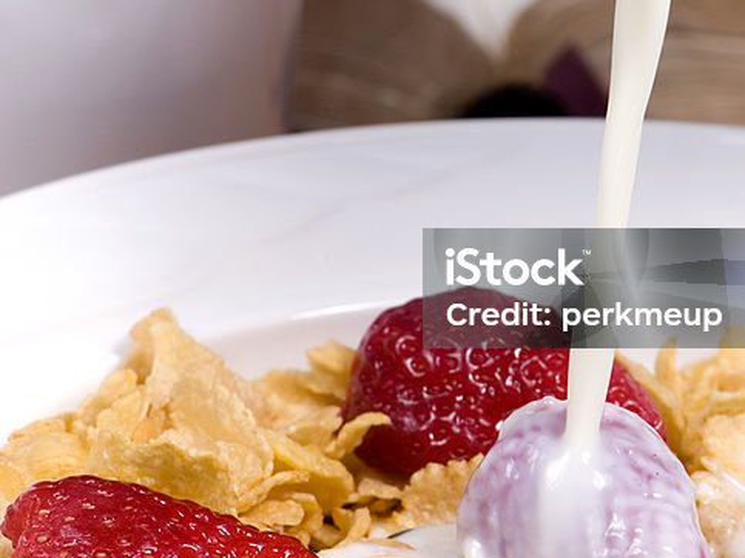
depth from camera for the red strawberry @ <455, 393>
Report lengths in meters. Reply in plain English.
The z-distance from the camera to the red strawberry @ <455, 393> is 0.425 meters.
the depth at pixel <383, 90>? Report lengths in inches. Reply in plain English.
The camera sees pixel <383, 90> at a depth of 20.8 inches.
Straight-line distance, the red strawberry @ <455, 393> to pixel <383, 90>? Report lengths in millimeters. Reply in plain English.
From the red strawberry @ <455, 393> to pixel <383, 90> it is 110 millimeters.
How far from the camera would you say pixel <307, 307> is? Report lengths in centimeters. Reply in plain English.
From the lens, pixel <307, 307> is about 44.3 centimeters away.
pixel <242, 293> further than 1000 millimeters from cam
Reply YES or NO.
NO.
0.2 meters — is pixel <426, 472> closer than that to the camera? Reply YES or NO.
NO.
